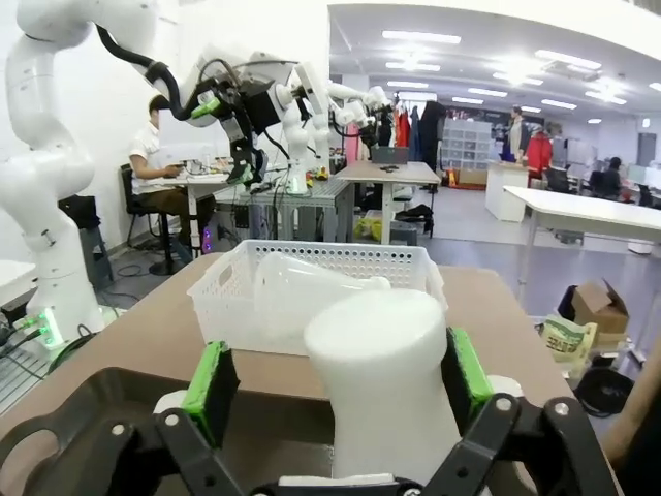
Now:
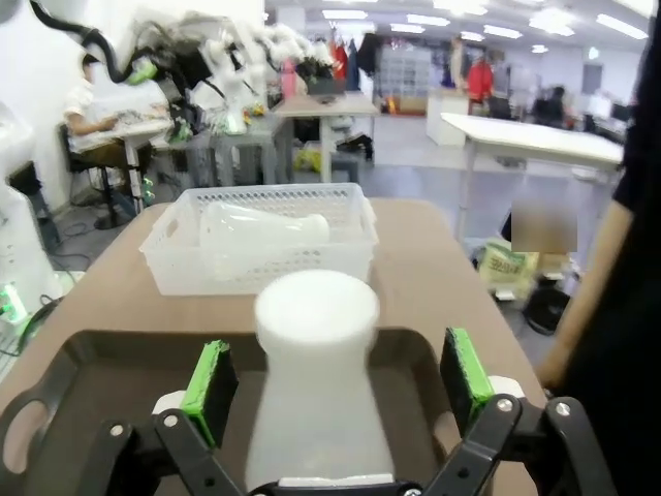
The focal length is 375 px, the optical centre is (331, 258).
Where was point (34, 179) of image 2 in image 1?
[94, 215]
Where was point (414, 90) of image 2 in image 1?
[474, 163]
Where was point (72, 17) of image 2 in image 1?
[140, 49]
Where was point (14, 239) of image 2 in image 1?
[60, 263]
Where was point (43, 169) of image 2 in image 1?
[103, 207]
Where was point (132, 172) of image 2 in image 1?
[193, 222]
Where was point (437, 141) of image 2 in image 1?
[496, 215]
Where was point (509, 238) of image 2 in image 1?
[567, 314]
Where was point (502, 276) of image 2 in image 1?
[560, 355]
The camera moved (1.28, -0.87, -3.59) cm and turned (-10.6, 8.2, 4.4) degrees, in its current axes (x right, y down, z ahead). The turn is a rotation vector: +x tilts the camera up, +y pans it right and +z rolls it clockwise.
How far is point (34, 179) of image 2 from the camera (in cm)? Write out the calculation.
Match in image 1: (94, 215)
Lens distortion: too large to triangulate
Estimated depth ≈ 215.1 cm
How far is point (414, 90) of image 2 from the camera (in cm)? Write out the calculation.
Match in image 1: (474, 163)
Lens distortion: too large to triangulate
Estimated depth ≈ 577.5 cm
